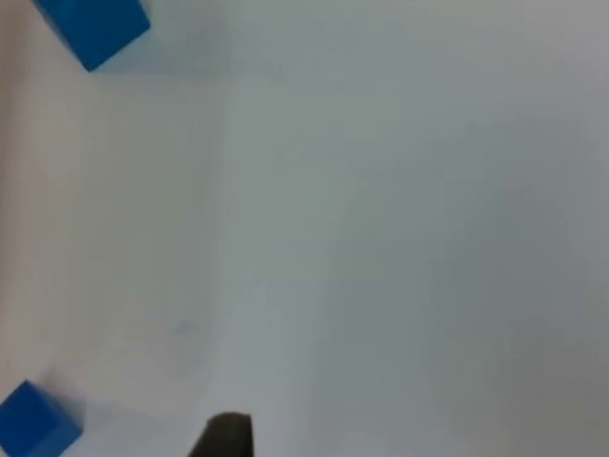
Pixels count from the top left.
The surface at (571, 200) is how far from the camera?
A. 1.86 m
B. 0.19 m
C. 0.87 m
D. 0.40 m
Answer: D
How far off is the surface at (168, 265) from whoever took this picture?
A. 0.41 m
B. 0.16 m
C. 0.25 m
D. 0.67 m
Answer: A
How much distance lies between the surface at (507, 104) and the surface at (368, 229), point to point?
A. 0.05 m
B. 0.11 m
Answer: B
